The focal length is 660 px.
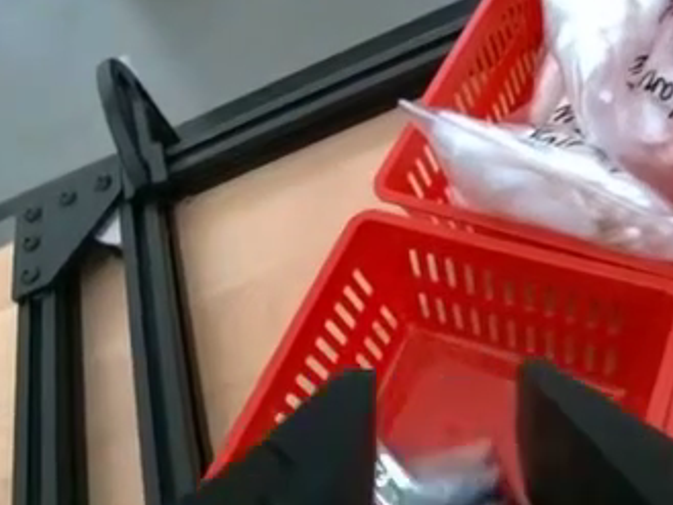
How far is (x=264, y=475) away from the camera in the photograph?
0.07 metres

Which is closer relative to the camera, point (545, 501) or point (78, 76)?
point (545, 501)

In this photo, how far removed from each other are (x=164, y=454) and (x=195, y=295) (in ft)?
0.28

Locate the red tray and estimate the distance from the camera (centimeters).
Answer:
(543, 332), 22.5 centimeters

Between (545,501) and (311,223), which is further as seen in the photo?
(311,223)

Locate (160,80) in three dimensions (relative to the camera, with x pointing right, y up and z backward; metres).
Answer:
(-0.517, 0.508, -2.009)

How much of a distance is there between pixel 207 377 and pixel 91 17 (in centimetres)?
238.0

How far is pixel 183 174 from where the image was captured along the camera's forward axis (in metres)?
0.34

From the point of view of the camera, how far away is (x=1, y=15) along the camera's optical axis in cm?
258.6

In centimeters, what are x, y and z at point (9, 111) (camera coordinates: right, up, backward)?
(-104.4, 45.1, -219.6)

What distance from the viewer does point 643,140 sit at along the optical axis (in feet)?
0.72

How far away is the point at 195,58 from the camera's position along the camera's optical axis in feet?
6.59

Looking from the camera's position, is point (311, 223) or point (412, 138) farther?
point (311, 223)

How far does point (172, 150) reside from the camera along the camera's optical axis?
0.35m

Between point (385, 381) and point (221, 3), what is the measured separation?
2.09 meters

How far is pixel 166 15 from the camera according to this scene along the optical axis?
2200 millimetres

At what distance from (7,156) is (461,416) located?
2.12m

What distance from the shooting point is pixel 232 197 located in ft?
1.12
